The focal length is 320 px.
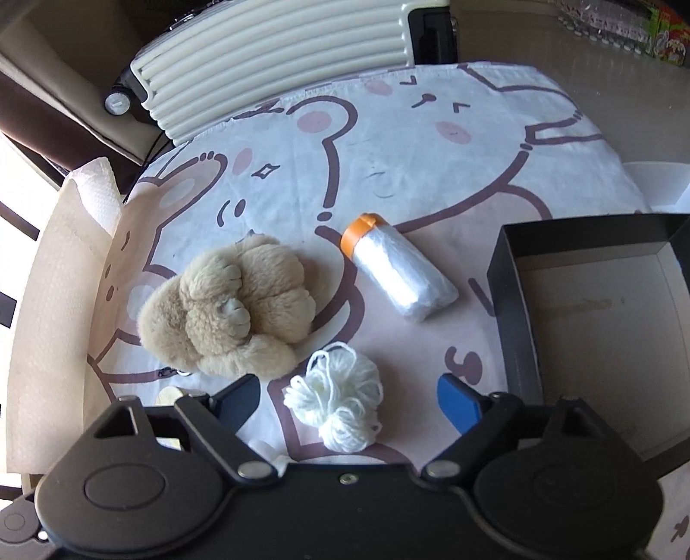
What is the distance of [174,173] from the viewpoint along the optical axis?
414 mm

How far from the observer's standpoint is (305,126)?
14.51 inches

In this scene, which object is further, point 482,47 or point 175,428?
point 482,47

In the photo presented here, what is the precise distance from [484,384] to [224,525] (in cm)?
20.7

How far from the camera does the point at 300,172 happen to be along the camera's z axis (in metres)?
0.336

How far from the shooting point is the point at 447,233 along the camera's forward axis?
26.3 centimetres

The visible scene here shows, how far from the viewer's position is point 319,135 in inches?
14.03

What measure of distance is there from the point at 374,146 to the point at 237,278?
212 mm

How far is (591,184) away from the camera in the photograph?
247mm

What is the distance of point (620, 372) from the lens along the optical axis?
182 mm

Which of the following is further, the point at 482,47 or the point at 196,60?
the point at 482,47

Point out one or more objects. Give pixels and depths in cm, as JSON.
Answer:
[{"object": "bear-print cloth", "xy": [431, 142], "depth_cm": 30.9}, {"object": "ribbed cream suitcase", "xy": [276, 56], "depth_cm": 34.5}]

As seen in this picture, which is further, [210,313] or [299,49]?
[299,49]

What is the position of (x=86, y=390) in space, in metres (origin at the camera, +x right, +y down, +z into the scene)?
(-0.369, 0.129, 0.319)

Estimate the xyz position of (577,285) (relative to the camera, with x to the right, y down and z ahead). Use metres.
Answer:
(0.184, -0.011, 0.215)

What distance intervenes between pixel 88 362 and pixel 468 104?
0.617 meters

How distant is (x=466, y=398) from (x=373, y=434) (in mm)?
111

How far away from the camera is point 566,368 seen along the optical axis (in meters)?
0.197
